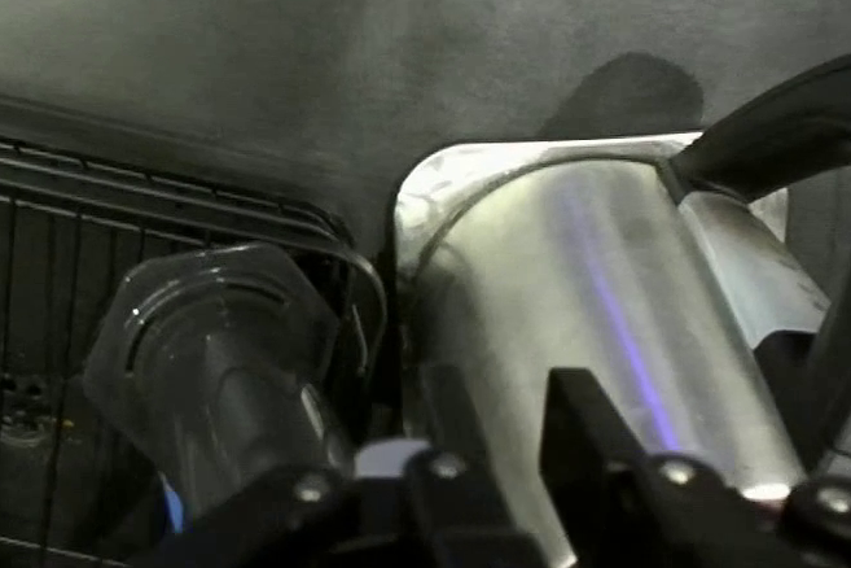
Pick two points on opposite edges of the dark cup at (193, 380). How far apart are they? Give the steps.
Real size ≈ 9.8 cm
Edges: (102, 415), (335, 328)
Size in pixels = √((335 − 102)² + (415 − 328)²) = 249 px
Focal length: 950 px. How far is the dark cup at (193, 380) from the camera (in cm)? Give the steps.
Distance from the camera = focal length × real size / size in pixels = 950 × 9.8 / 249 = 37.4 cm
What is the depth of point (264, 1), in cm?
39.2
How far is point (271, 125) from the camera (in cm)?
41.2
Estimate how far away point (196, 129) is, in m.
0.416
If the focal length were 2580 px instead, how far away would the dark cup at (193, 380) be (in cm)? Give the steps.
Distance from the camera = focal length × real size / size in pixels = 2580 × 9.8 / 249 = 101.5 cm
